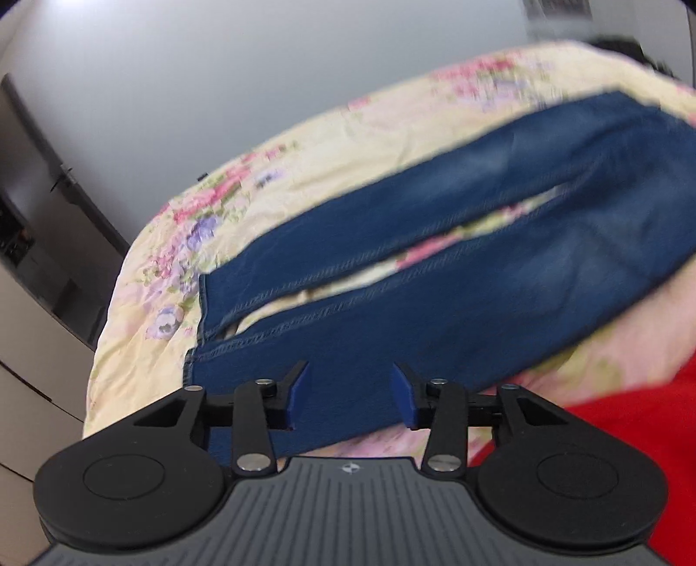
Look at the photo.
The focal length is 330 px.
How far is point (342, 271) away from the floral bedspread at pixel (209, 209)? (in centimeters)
45.6 cm.
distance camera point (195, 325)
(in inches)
17.5 in.
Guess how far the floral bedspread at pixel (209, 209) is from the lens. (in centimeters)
68.1 cm.
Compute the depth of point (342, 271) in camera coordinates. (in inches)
15.5 in.
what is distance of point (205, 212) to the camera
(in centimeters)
68.4 cm.
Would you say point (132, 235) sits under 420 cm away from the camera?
Yes.
